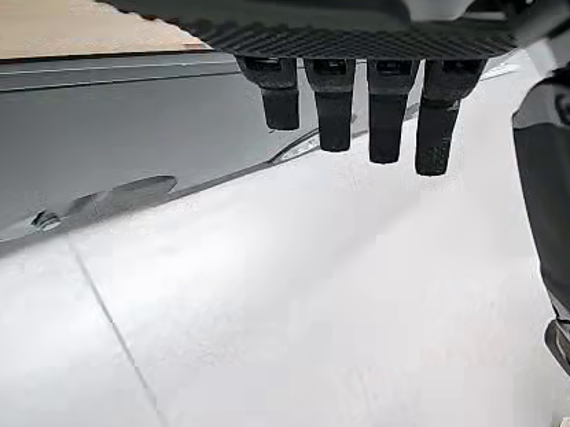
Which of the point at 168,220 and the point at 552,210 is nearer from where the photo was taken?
the point at 552,210

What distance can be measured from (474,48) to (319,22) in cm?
2.8

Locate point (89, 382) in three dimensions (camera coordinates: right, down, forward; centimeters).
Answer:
(-24.8, 21.7, 60.9)

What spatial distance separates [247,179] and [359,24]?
73.7cm

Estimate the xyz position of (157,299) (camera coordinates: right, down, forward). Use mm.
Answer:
(-186, 127, 675)

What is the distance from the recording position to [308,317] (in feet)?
2.310

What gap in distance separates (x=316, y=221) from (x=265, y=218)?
0.306 feet

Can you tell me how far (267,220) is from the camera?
0.762 metres

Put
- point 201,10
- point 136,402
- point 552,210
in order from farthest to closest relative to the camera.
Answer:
point 136,402
point 552,210
point 201,10

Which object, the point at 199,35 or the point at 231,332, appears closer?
the point at 199,35

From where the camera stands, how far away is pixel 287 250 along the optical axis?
74.6 centimetres

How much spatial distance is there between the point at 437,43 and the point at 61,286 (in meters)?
0.670

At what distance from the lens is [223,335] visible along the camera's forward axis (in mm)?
669

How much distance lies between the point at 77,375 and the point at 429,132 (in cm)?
61.1

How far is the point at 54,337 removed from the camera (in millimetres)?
612

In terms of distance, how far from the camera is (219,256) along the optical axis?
0.720 meters

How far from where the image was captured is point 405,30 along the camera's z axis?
6.2 cm

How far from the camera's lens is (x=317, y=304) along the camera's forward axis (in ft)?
2.359

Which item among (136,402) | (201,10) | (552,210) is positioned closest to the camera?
(201,10)

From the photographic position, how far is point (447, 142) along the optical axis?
138 millimetres

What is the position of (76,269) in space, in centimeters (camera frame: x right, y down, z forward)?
(-28.8, 7.6, 65.1)

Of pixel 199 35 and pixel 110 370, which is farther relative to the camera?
pixel 110 370

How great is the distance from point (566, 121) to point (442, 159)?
6.7 centimetres
